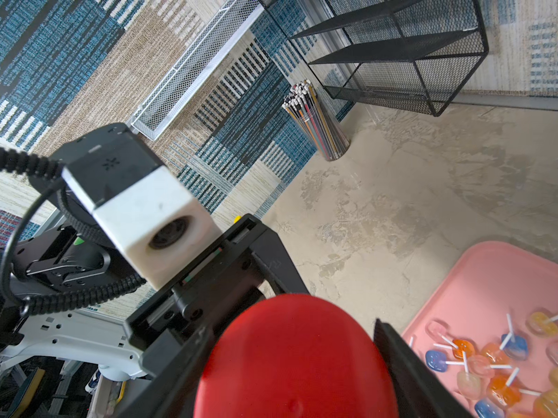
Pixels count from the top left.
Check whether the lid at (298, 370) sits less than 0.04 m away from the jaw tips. yep
